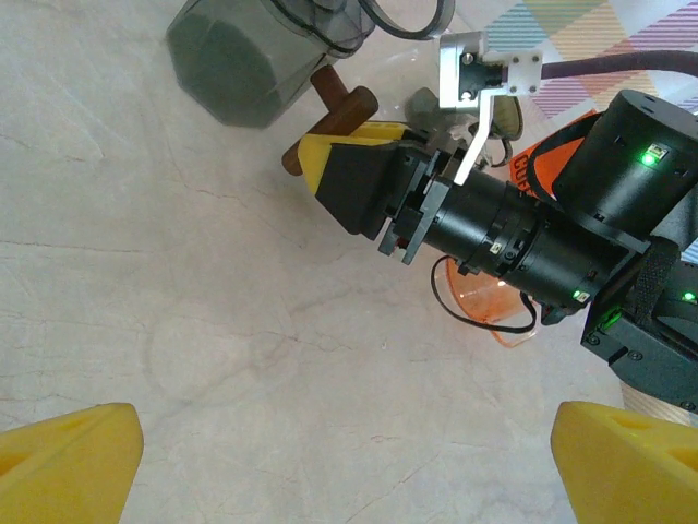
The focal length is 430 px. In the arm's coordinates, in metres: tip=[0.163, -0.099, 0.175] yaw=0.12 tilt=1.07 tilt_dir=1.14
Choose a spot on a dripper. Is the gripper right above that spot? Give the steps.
Dripper: at (239, 56)
Spot straight below the gripper: (107, 434)
Error right in the picture ≈ 0.015 m
Error up in the picture ≈ 0.206 m
Picture right, in the arm's axes = (cos(yaw), sin(yaw)) = (cos(0.12), sin(0.12)) = (0.993, 0.120)
Picture up, in the arm's axes = (-sin(yaw), cos(yaw)) = (-0.120, 0.993)
Move = error right · picture right + error up · picture up = 0.015 · (0.993, 0.120) + 0.206 · (-0.120, 0.993) = (-0.010, 0.206) m
Target = tip + move = (0.163, -0.099) + (-0.010, 0.206) = (0.153, 0.107) m
Length of the move = √((-0.010)² + 0.206²) = 0.206 m
Lined up (within 0.02 m)? 0.206 ≥ 0.02, so no
